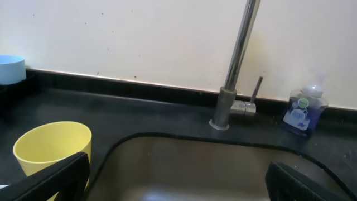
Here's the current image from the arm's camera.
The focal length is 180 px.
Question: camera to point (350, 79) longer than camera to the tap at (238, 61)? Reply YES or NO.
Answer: YES.

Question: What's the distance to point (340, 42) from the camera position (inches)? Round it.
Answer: 18

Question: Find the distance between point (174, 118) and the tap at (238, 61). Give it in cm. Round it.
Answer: 19

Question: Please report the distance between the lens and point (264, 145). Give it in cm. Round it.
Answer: 41

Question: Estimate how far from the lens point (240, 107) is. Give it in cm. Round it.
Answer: 42

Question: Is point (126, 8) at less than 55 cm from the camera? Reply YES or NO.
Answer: YES.

